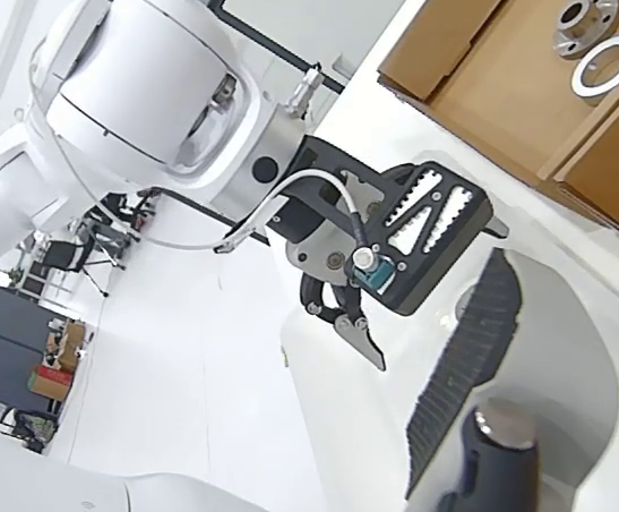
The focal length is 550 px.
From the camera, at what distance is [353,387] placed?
511 mm

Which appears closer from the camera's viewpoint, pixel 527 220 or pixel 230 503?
pixel 527 220

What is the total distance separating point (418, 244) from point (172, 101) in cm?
15.1

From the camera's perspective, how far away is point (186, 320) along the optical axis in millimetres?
3450

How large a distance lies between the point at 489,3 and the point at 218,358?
2.453 meters

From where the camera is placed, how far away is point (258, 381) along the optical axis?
7.664 feet

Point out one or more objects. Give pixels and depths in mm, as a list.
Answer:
- flat white washer (607, 66): 443 mm
- flanged hub (589, 17): 462 mm

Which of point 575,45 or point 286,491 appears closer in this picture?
point 575,45

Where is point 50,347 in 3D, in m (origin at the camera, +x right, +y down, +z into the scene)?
(-2.531, 0.883, 4.851)

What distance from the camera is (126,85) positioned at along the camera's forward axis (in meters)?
0.279

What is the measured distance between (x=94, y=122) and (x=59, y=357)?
5232mm

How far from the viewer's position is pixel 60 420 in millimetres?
4819

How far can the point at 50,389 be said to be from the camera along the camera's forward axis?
190.55 inches

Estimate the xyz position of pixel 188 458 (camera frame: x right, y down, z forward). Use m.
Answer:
(-0.631, 1.014, 2.614)

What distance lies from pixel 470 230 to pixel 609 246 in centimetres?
17.4

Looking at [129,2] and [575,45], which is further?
[575,45]

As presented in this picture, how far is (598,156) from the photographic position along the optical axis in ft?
1.110

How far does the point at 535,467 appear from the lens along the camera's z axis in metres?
0.077
